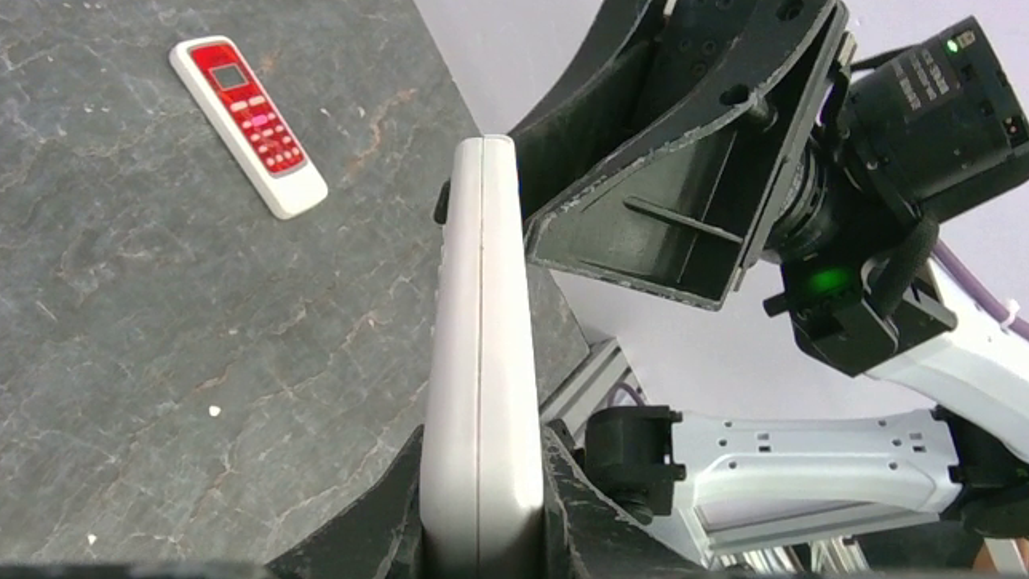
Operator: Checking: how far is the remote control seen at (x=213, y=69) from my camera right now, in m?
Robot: ~0.471 meters
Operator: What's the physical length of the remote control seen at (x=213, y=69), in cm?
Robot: ~13.4 centimeters
